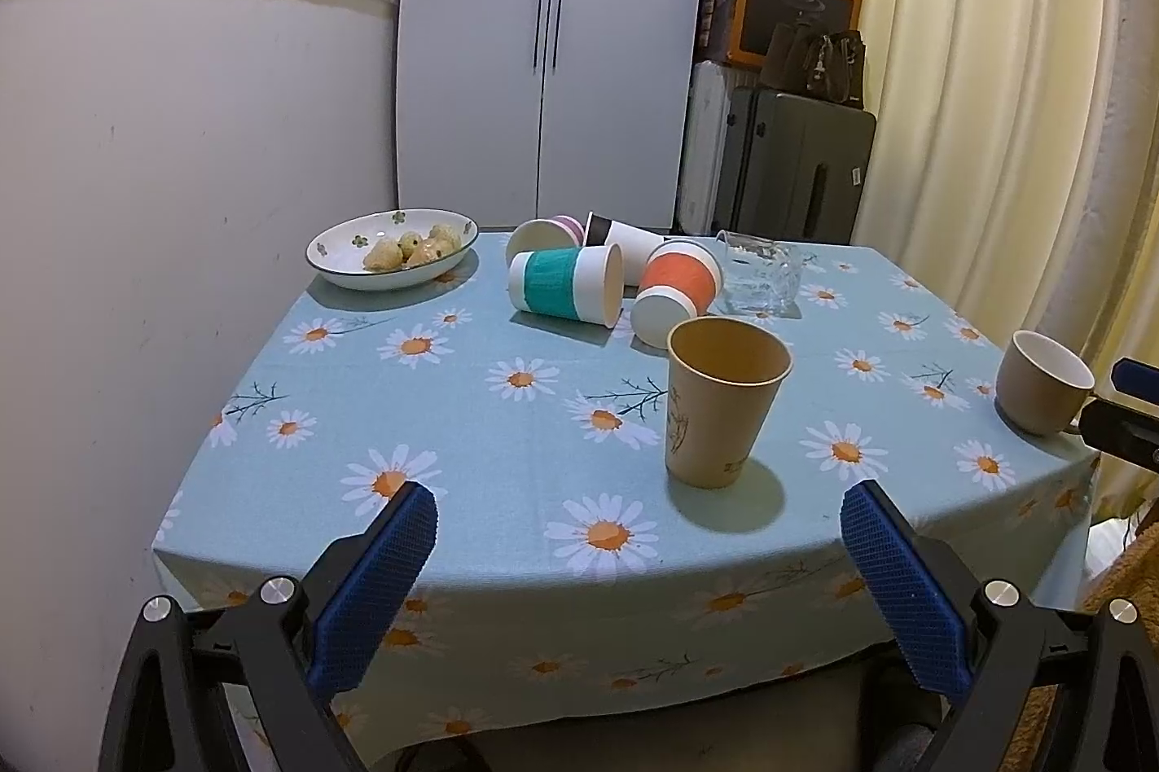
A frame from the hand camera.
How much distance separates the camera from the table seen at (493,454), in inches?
12.1 in.

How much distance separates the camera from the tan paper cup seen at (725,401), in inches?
10.2 in.

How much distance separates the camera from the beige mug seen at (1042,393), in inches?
13.4 in.

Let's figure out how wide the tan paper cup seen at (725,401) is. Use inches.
2.3 in.

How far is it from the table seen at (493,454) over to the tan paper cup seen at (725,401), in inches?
6.0 in.

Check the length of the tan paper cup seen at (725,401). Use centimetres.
10.3 cm.

